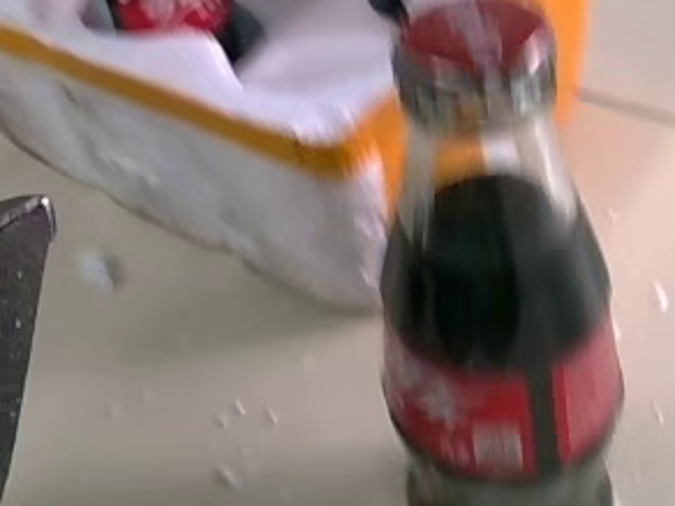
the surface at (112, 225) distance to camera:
0.384 m.
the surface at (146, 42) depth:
0.308 m.
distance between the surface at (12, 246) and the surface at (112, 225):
0.305 m.
